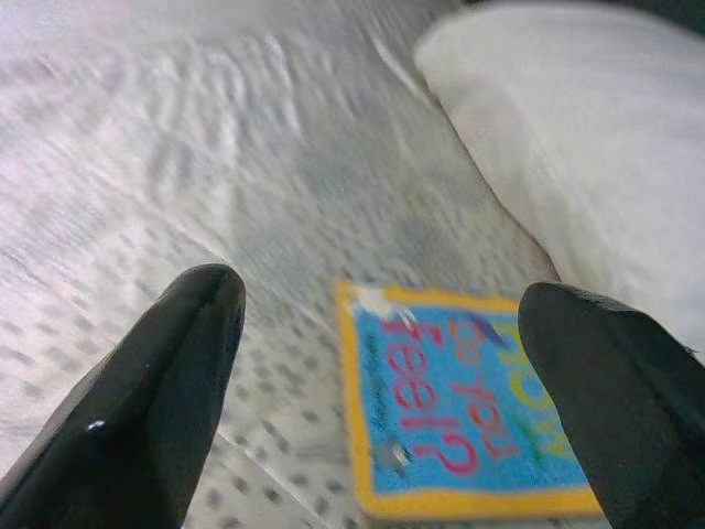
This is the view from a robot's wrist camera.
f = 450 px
Input: Along the viewing direction, how far away is the spot at pixel (236,109)?
Output: 0.530 m
Input: Between the spot at pixel (671,259) and the spot at pixel (291,55), what's the distance?
Output: 0.603 m
Input: please estimate depth for the spot at pixel (557,290)
Output: 0.093 m
Input: farther from camera: the spot at pixel (517,99) than the spot at pixel (1,309)?
Output: yes
Input: How much distance separates the camera from the spot at pixel (110,320)?
Output: 0.284 m
Input: Find the distance between the spot at pixel (557,290) and the spot at pixel (236,109).
Output: 0.511 m
